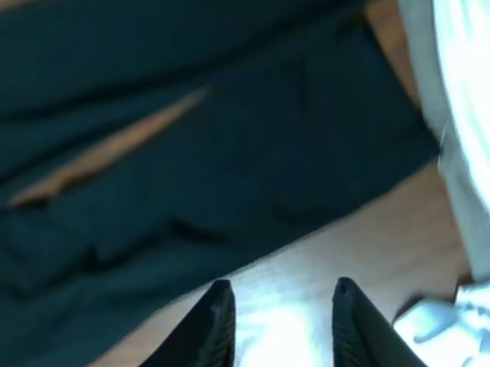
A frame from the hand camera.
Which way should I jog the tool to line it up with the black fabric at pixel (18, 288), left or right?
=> The black fabric at pixel (18, 288) lies to the gripper's left.
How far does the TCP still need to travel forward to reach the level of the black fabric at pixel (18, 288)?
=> Moving straight along its axis, the tool tip reaches the level of the black fabric at pixel (18, 288) after 214mm.
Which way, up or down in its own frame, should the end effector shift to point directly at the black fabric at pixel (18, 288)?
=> In the gripper's own frame, pointing straight at the black fabric at pixel (18, 288) requires the gripper to move down.
